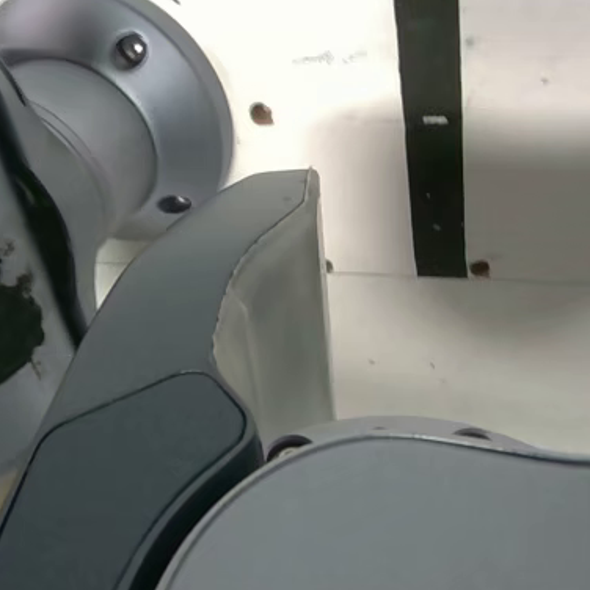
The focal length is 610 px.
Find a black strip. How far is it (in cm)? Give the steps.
Position in the image: (427, 58)
Opposite edges: (398, 69), (459, 64)
Apparent size = √((459 − 398)² + (69 − 64)²) = 61 px
Physical size ≈ 2.0 cm
Depth = focal length × physical size / apparent size = 610 × 2.0 / 61 = 20.0 cm
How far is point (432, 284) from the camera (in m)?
0.251
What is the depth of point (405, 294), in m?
0.257
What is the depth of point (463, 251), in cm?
23.8
